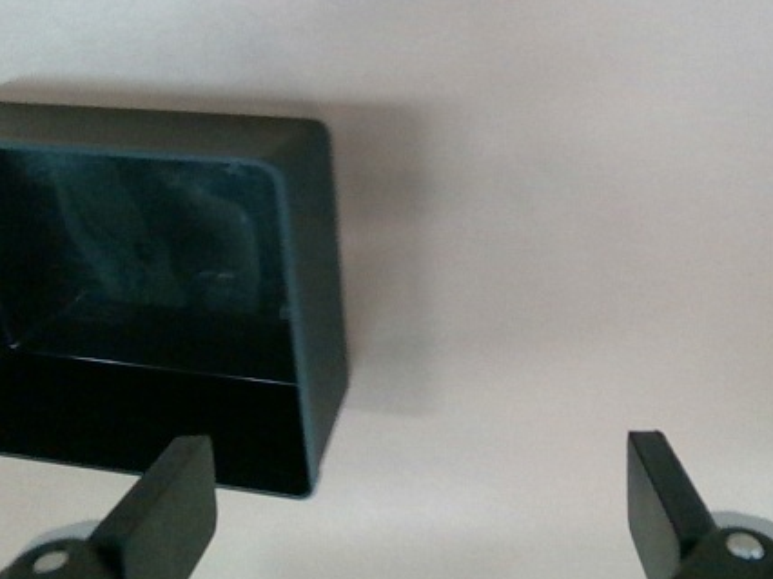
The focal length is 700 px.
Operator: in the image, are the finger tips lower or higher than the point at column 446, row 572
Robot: Higher
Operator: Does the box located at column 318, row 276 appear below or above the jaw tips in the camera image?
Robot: Above
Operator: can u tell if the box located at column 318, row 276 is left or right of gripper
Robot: Left
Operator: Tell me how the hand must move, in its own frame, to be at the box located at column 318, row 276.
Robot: Left 7.9 cm; down 2.7 cm; forward 27.3 cm
